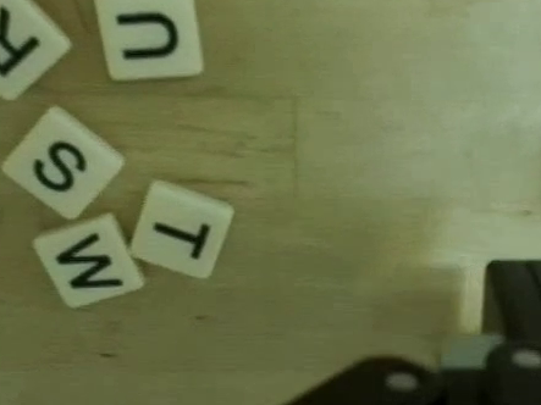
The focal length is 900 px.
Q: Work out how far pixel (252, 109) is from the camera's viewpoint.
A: Depth: 0.190 m.
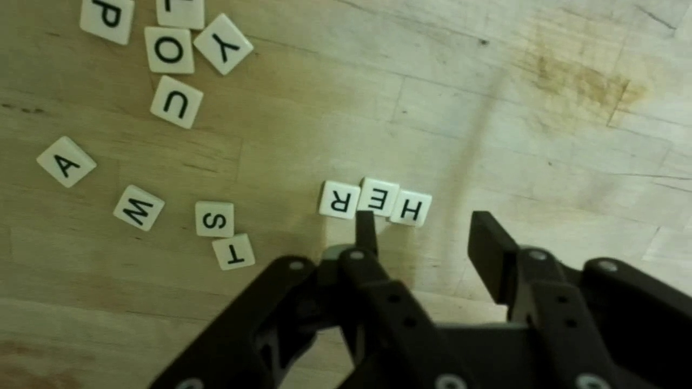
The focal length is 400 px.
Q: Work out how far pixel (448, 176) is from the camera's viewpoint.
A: Depth: 0.207 m.
